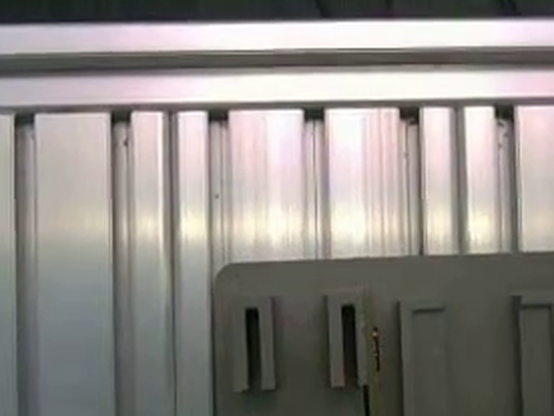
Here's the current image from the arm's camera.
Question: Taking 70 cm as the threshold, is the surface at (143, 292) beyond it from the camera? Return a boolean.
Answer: false

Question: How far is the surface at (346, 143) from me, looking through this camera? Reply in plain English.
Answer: Its depth is about 33.6 cm.

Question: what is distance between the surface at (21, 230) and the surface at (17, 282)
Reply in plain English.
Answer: Just about 2.2 cm.

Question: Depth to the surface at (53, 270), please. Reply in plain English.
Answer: 33.3 cm from the camera.

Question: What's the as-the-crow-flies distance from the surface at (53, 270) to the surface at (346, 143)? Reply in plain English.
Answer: About 13.1 cm apart.

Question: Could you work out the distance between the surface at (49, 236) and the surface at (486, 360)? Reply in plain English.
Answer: Straight line: 18.6 cm.

